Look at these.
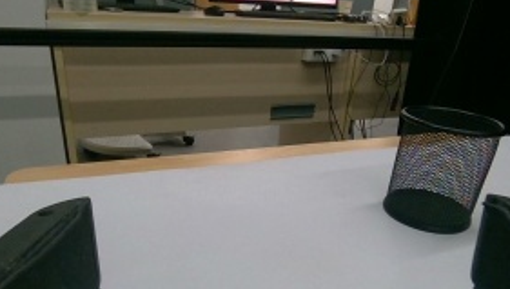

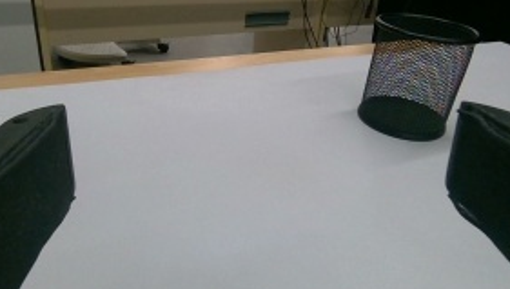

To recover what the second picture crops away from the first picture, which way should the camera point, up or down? up
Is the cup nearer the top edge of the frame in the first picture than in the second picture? no
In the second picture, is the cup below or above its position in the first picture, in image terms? above
